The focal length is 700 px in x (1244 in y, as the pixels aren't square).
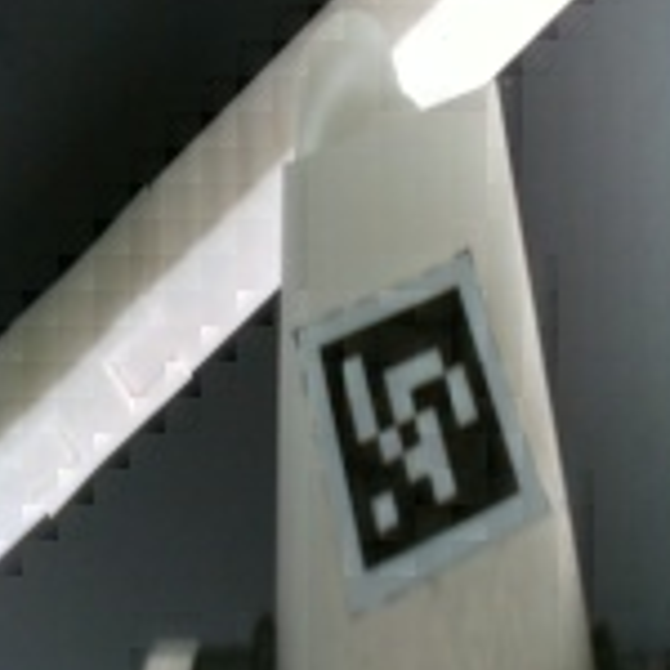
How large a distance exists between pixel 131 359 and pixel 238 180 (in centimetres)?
4.2

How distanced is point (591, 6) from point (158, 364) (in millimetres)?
149

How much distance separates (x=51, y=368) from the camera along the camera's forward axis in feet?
0.679

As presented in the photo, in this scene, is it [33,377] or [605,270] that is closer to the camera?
[33,377]

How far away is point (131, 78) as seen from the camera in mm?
206

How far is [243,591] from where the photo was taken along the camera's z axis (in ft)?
0.974

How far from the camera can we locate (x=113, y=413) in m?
0.209

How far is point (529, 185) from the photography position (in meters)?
0.245

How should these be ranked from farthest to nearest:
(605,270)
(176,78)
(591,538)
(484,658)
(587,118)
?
(591,538) > (605,270) > (587,118) > (176,78) > (484,658)

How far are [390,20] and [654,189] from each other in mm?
127

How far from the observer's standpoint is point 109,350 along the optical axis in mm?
201

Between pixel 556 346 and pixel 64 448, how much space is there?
7.08 inches

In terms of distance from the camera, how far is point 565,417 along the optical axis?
0.965ft

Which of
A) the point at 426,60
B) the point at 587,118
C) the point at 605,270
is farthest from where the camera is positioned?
the point at 605,270

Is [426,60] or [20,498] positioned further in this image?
[20,498]

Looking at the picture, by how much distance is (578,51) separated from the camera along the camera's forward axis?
22.8 cm

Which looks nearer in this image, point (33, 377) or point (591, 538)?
point (33, 377)

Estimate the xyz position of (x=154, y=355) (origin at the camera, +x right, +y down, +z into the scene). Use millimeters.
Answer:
(-51, 3, 204)

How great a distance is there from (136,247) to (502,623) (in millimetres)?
155

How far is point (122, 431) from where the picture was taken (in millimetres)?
212

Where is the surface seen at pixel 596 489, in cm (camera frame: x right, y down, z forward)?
(12.0, 4.0, 31.7)

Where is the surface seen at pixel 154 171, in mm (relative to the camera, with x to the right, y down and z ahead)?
(-54, -28, 218)

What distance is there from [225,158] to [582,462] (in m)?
0.186
